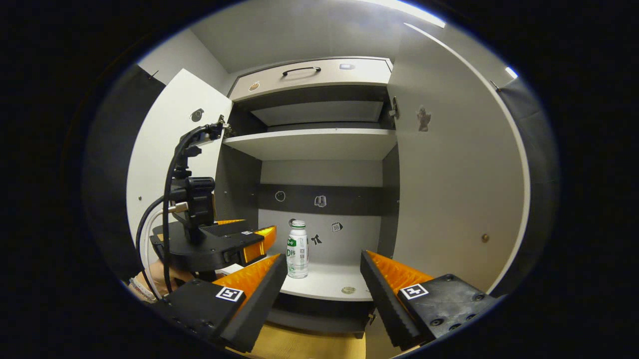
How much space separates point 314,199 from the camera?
1.901 ft

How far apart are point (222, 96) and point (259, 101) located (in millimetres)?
126

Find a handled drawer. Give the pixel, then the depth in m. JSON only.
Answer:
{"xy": [309, 77], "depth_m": 0.348}

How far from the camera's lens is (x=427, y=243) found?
0.162m

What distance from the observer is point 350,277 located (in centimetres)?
40.5

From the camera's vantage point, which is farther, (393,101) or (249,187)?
(249,187)

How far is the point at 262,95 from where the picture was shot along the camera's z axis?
38.3cm

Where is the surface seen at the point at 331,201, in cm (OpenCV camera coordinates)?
(4.0, 7.2, 56.8)

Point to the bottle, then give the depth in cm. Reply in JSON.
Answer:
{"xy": [297, 255], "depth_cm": 39.8}

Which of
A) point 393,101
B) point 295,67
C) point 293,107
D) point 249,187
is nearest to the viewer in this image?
point 393,101

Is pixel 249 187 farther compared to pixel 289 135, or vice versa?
pixel 249 187

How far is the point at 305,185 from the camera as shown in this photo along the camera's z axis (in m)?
0.591

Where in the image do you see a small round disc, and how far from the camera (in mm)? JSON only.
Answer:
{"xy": [348, 289], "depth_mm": 330}

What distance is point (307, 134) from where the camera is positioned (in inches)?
14.28

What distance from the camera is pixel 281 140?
1.338 feet

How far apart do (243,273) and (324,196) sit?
0.487 metres

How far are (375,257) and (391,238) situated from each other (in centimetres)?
29.9

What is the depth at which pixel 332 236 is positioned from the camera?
555mm

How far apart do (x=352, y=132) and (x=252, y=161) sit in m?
0.412

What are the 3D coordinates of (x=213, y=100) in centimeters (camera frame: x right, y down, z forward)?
(-30.3, -26.6, 31.1)

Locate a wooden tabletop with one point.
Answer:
(299,346)
